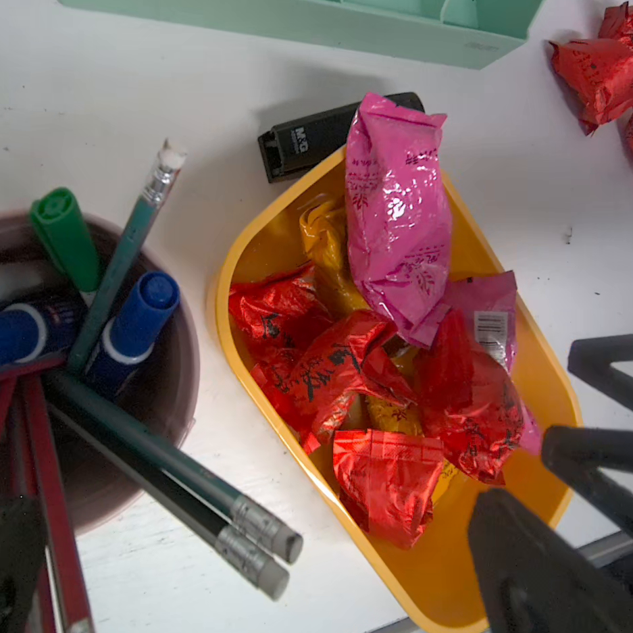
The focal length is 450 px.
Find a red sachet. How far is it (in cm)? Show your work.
Location: (387, 465)
Endpoints: (376, 535), (391, 433)
Span in pixels = √((391 - 376)² + (535 - 433)²) = 103 px
True span ≈ 5.3 cm
Depth = focal length × true span / span in pixels = 450 × 5.3 / 103 = 23.2 cm
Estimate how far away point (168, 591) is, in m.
0.251
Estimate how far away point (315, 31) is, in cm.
30.5
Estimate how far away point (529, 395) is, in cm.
30.1
